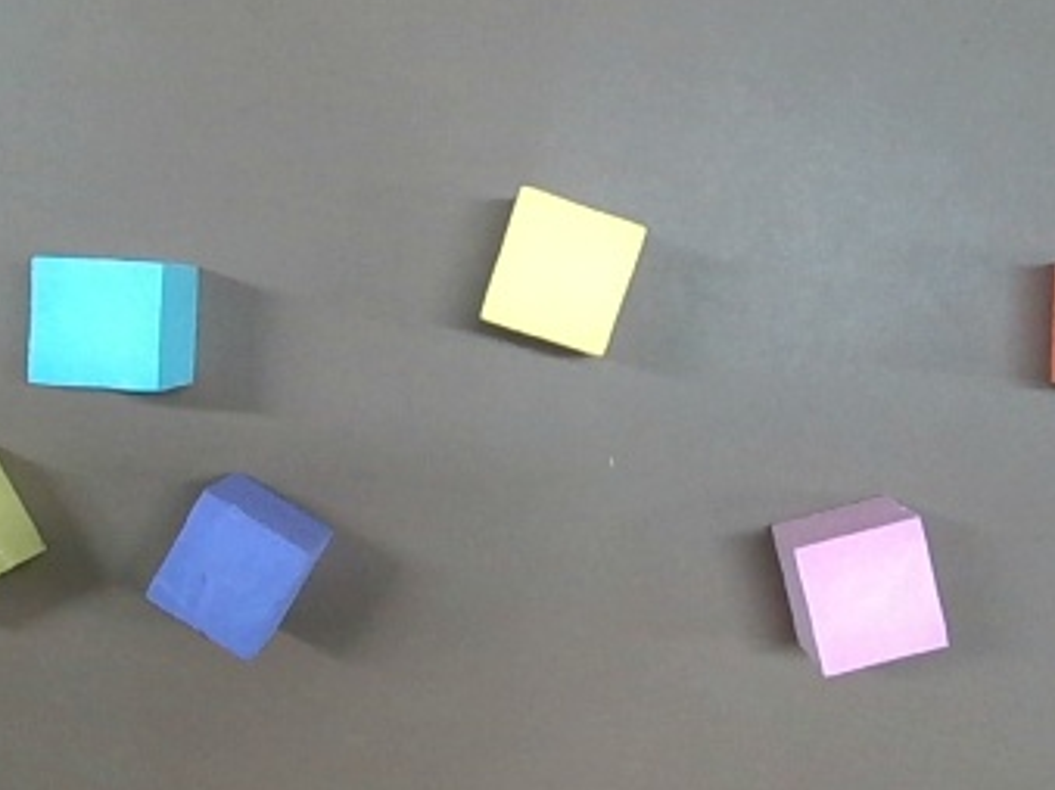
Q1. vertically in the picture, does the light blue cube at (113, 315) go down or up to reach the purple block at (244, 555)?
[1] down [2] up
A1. 1

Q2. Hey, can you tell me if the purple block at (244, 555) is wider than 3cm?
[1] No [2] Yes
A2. 2

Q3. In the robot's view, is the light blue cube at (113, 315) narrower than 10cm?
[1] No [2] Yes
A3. 2

